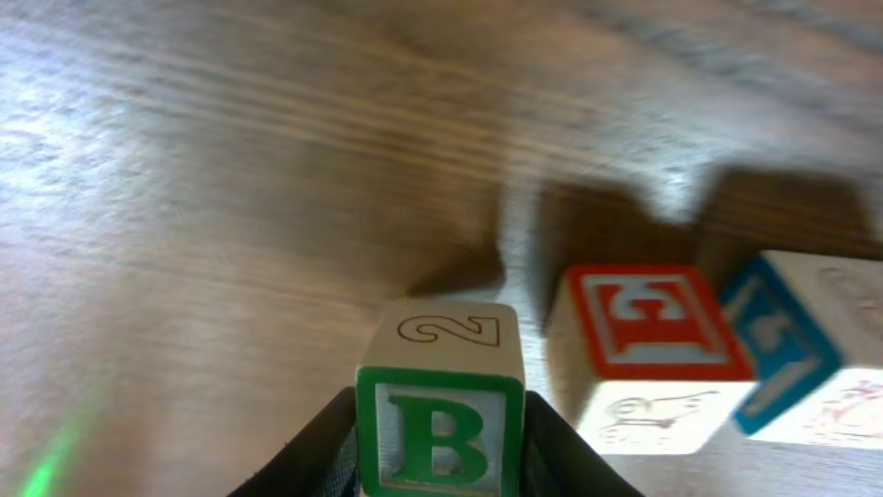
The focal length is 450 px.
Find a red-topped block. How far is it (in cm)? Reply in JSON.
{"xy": [649, 363], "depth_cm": 8.1}
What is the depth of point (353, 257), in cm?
10.0
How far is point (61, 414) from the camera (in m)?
0.15
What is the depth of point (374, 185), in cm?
8.8
